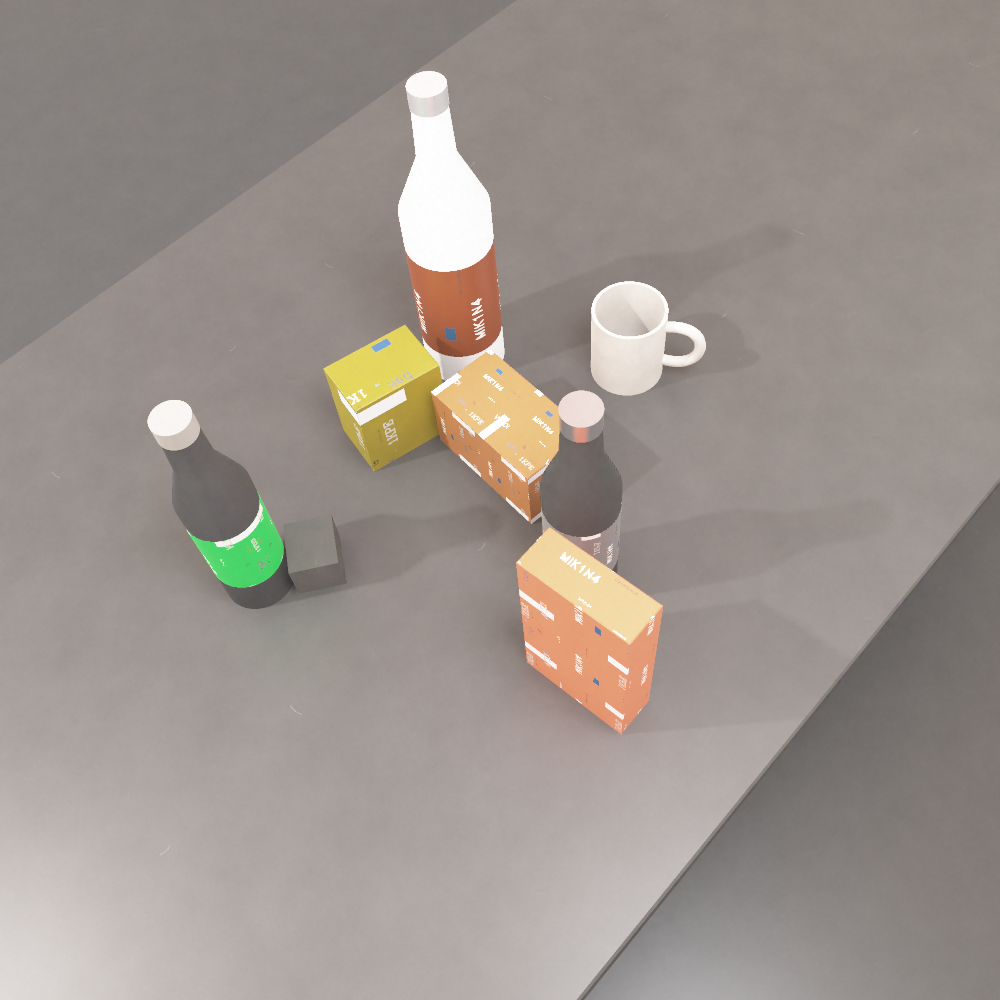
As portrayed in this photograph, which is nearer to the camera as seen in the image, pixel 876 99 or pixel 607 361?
pixel 607 361

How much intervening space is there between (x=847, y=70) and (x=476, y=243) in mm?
610

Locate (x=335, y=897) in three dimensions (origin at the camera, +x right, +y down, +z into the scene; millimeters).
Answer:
(-118, 286, 748)

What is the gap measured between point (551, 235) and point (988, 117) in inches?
19.76

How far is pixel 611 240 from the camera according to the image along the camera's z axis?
1073 mm

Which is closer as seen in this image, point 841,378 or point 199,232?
point 841,378

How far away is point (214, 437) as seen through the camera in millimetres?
973

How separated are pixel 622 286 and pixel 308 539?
0.358 meters

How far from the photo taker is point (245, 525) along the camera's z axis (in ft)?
2.553

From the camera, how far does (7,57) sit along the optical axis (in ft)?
7.799

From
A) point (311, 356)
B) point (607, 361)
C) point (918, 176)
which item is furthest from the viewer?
point (918, 176)

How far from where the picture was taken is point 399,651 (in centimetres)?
84.6

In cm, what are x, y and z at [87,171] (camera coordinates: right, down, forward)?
(-85.3, -68.0, 215.0)

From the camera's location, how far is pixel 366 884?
751 mm

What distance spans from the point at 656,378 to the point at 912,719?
0.754m

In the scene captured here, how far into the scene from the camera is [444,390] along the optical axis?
2.927 feet

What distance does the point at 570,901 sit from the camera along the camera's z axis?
2.415ft

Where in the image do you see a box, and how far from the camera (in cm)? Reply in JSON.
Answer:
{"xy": [386, 396], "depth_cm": 87.2}
